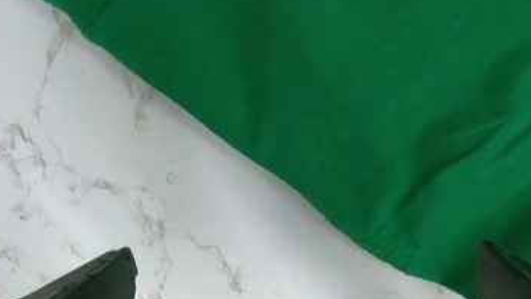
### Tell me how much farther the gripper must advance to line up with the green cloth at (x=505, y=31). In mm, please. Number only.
74

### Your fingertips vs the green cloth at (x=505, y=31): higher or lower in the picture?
Lower.

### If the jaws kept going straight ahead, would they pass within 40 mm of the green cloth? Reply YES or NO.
NO.

